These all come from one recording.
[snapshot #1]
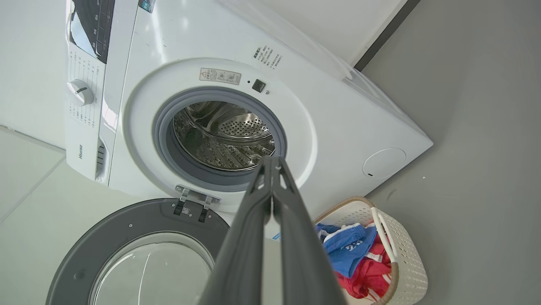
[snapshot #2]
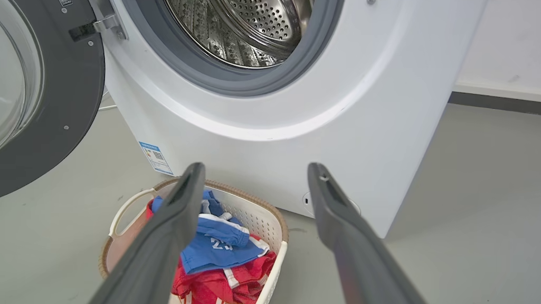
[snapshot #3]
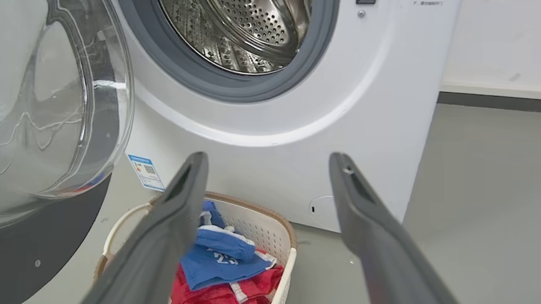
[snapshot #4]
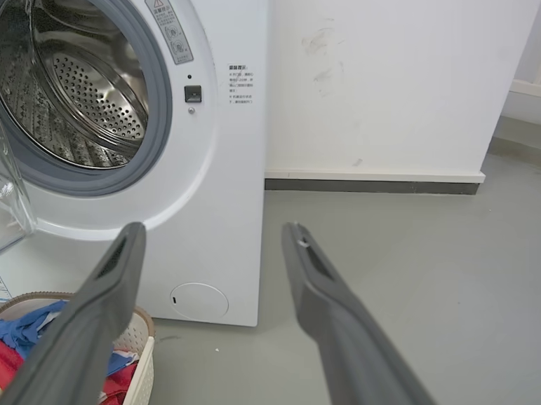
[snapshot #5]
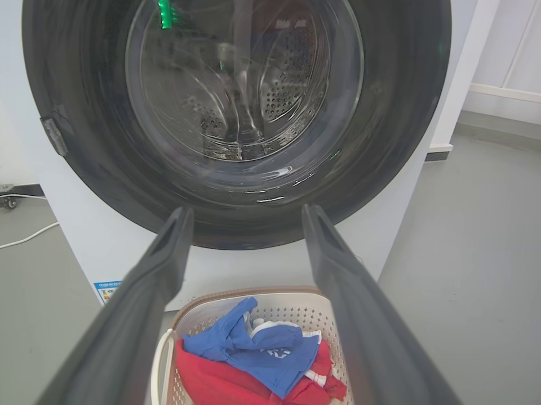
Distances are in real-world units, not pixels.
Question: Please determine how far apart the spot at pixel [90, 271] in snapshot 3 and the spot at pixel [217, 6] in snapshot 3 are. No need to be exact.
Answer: Straight line: 707 mm.

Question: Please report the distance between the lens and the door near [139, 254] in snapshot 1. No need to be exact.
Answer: That's 524 mm.

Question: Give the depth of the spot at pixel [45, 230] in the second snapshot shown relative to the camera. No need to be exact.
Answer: Around 646 mm.

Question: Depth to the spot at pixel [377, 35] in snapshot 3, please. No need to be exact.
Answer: Its depth is about 377 mm.

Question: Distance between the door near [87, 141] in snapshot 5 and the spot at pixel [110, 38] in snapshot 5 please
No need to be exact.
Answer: The distance is about 123 mm.

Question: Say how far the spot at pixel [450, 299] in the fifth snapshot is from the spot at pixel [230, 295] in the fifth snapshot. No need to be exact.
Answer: roughly 541 mm

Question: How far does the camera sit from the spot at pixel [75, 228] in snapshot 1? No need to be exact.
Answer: I'd estimate 1075 mm.

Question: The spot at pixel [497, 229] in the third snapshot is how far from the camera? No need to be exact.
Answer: About 649 mm from the camera.

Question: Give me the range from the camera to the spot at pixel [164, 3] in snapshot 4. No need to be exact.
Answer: I'd estimate 396 mm.

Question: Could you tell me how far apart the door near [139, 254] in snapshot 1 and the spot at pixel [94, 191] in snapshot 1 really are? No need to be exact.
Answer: ~1015 mm

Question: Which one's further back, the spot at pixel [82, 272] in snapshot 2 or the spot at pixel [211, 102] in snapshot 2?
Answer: The spot at pixel [82, 272] in snapshot 2.

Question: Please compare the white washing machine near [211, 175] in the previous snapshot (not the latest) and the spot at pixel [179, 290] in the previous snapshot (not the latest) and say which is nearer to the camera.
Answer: Going with the white washing machine near [211, 175] in the previous snapshot (not the latest).

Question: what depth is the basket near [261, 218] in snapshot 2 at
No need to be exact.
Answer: That's 497 mm.

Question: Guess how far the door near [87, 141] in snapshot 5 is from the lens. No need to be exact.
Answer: The camera is 328 mm from the door near [87, 141] in snapshot 5.

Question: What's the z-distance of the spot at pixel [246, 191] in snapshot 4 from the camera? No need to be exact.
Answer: 512 mm.

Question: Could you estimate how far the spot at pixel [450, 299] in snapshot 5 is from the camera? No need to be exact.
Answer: About 674 mm.

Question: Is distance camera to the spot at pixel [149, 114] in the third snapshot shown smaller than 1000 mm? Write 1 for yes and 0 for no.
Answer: 1

